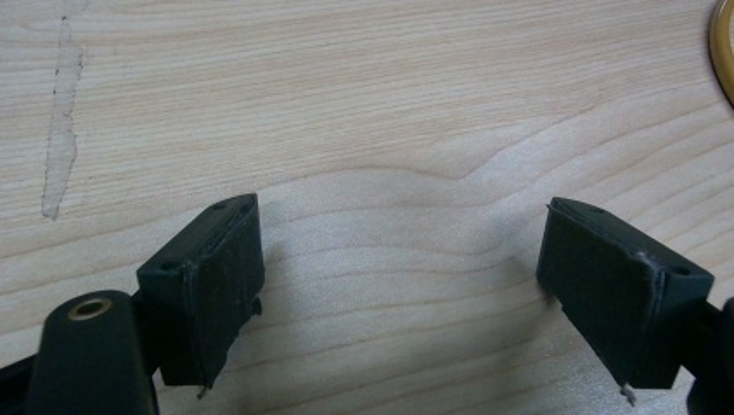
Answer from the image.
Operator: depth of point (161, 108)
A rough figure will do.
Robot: 14 centimetres.
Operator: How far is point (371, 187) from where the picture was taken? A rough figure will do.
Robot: 13 centimetres.
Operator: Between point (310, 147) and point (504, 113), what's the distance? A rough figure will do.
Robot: 8 centimetres.
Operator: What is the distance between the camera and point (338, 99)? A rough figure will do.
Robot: 15 centimetres.
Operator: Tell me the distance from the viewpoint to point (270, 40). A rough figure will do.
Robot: 16 centimetres.
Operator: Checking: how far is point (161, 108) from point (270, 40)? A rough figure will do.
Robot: 5 centimetres.
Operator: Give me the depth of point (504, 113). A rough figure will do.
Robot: 15 centimetres.
